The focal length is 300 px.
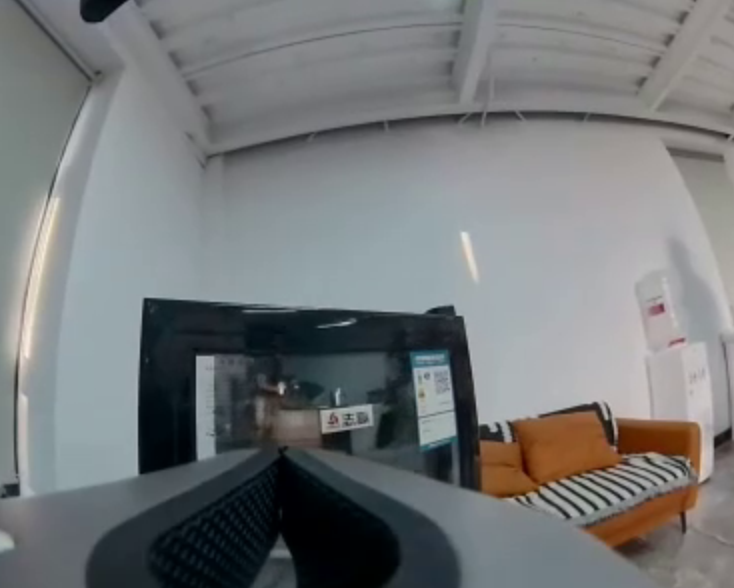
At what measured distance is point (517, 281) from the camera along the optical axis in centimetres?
188.0

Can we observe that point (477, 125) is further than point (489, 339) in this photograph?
Yes

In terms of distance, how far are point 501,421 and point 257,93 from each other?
2.616m

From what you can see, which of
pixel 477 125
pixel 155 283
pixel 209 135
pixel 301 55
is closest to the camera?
pixel 155 283

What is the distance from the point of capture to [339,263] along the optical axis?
1889 millimetres

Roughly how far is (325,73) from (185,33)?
0.943 meters

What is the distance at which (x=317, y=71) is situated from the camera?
178.1 centimetres

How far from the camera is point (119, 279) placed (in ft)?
3.307

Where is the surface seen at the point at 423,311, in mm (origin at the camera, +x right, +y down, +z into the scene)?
(330, 98, 1821)

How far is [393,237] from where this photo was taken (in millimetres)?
1939

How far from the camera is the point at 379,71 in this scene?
1883 mm

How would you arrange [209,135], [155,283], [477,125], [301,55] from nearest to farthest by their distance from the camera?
[155,283]
[301,55]
[209,135]
[477,125]

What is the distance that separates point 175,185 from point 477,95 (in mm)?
2200

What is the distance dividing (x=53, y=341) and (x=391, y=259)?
1.760 metres

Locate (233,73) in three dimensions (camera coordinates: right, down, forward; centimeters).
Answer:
(-79.5, -149.2, 161.1)

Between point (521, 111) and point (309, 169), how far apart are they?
171.1cm

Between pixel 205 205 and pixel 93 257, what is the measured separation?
4.035ft

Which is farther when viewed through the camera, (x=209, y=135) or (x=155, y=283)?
(x=209, y=135)

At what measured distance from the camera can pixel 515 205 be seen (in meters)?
2.016

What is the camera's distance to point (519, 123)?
7.252 ft

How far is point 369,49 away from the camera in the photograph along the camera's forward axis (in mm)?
1704

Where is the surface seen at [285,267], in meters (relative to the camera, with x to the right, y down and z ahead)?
(-0.516, -0.177, 1.876)

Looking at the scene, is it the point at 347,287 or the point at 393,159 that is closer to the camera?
the point at 347,287
